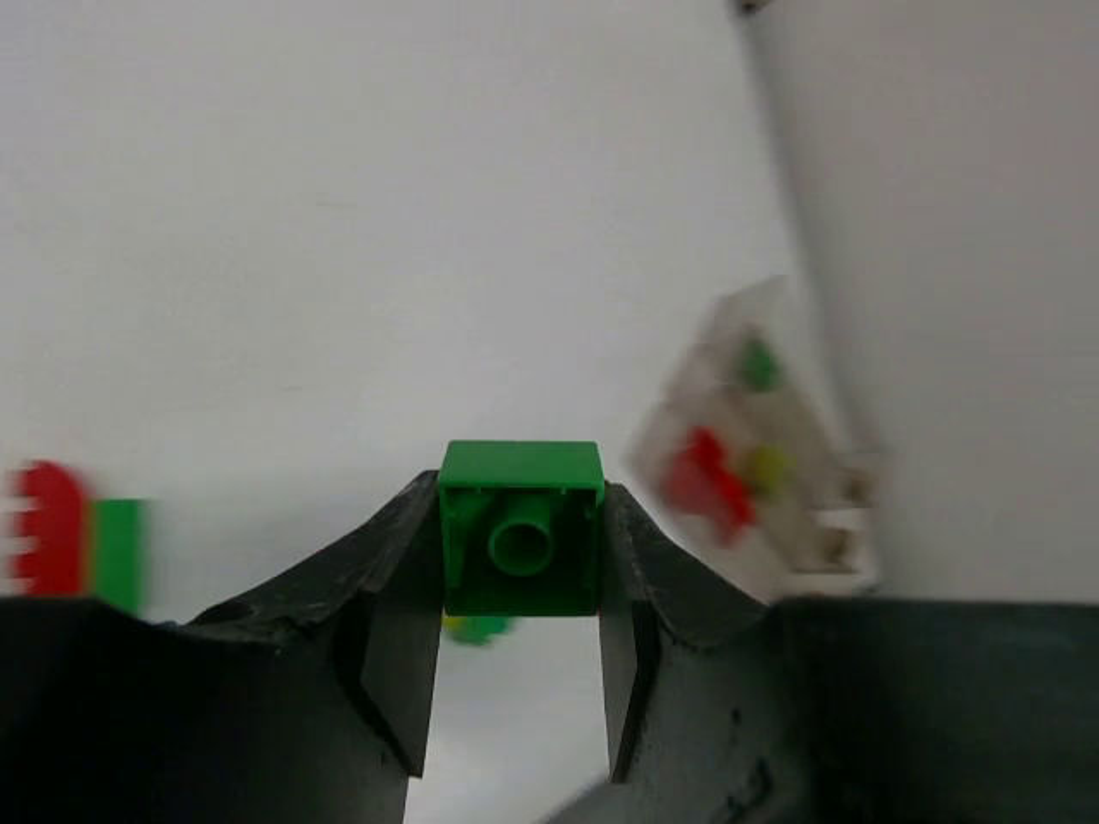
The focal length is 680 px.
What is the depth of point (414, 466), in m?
0.392
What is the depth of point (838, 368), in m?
0.799
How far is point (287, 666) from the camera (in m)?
0.057
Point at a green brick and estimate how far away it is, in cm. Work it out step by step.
Location: (521, 502)
Endpoints: (521, 442), (521, 615)
Size in pixels = 615 - 442 = 173 px
Actual size ≈ 3.4 cm
Distance = focal length × actual size / size in pixels = 680 × 3.4 / 173 = 13.4 cm
